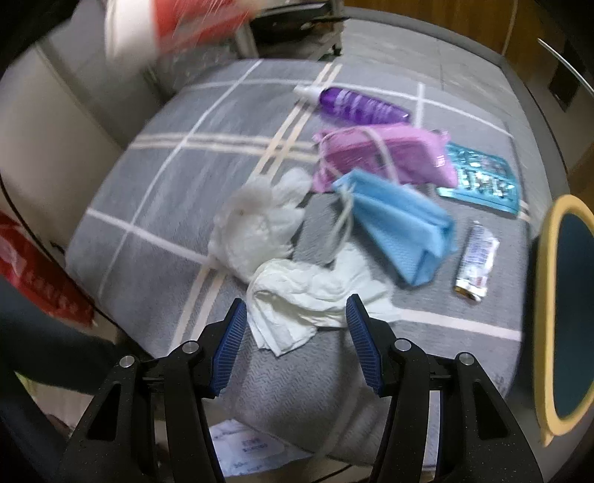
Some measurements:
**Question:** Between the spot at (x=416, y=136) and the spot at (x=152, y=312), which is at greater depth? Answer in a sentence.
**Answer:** Seen from the camera, of the spot at (x=416, y=136) and the spot at (x=152, y=312) the further one is the spot at (x=152, y=312).

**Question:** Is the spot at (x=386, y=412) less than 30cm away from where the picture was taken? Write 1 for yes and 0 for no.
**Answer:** 1

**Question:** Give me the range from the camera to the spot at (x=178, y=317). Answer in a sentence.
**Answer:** From the viewpoint of this photo, the spot at (x=178, y=317) is 15.1cm away.

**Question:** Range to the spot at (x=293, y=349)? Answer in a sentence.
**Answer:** The camera is separated from the spot at (x=293, y=349) by 13.3cm.

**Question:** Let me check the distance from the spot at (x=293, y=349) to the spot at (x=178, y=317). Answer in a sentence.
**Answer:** The segment joining the spot at (x=293, y=349) and the spot at (x=178, y=317) has a length of 9.2cm.

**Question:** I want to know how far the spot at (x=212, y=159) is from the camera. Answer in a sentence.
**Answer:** The estimated depth of the spot at (x=212, y=159) from the camera is 20.5cm.

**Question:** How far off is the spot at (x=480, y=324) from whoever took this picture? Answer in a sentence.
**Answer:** Seen from the camera, the spot at (x=480, y=324) lies at a depth of 11.9cm.

